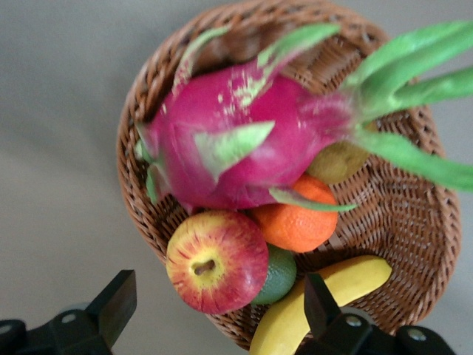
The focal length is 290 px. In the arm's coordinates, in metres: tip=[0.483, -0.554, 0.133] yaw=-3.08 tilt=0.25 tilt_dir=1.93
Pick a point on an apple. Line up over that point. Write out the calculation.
Apple: pixel (218, 260)
Spot straight below the gripper: (220, 268)
Error right in the picture ≈ -0.001 m
Error up in the picture ≈ 0.003 m
Picture right, in the arm's axes = (cos(yaw), sin(yaw)) = (cos(-3.08), sin(-3.08)) = (-0.998, -0.062)
Picture up, in the arm's axes = (-sin(yaw), cos(yaw)) = (0.062, -0.998)
Move = error right × picture right + error up × picture up = -0.001 × (-0.998, -0.062) + 0.003 × (0.062, -0.998) = (0.001, -0.003) m
Goal = tip + move = (0.483, -0.554) + (0.001, -0.003) = (0.484, -0.557) m
Distance to move = √(0.001² + (-0.003)²) = 0.003 m
Lined up to begin with (within 0.02 m)? 0.003 < 0.02, so yes
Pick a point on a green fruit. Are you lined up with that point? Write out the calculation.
Green fruit: pixel (277, 277)
Spot straight below the gripper: (220, 268)
Error right in the picture ≈ 0.050 m
Error up in the picture ≈ -0.052 m
Picture right, in the arm's axes = (cos(yaw), sin(yaw)) = (cos(-3.08), sin(-3.08)) = (-0.998, -0.062)
Picture up, in the arm's axes = (-sin(yaw), cos(yaw)) = (0.062, -0.998)
Move = error right × picture right + error up × picture up = 0.050 × (-0.998, -0.062) + (-0.052) × (0.062, -0.998) = (-0.053, 0.049) m
Goal = tip + move = (0.483, -0.554) + (-0.053, 0.049) = (0.430, -0.505) m
Distance to move = √((-0.053)² + 0.049²) = 0.072 m
Lined up (within 0.02 m)? 0.072 ≥ 0.02, so no
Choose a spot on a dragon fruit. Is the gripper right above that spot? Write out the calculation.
Dragon fruit: pixel (244, 144)
Spot straight below the gripper: (220, 268)
Error right in the picture ≈ 0.016 m
Error up in the picture ≈ 0.082 m
Picture right, in the arm's axes = (cos(yaw), sin(yaw)) = (cos(-3.08), sin(-3.08)) = (-0.998, -0.062)
Picture up, in the arm's axes = (-sin(yaw), cos(yaw)) = (0.062, -0.998)
Move = error right × picture right + error up × picture up = 0.016 × (-0.998, -0.062) + 0.082 × (0.062, -0.998) = (-0.011, -0.083) m
Goal = tip + move = (0.483, -0.554) + (-0.011, -0.083) = (0.472, -0.637) m
Distance to move = √((-0.011)² + (-0.083)²) = 0.084 m
Lined up (within 0.02 m)? 0.084 ≥ 0.02, so no
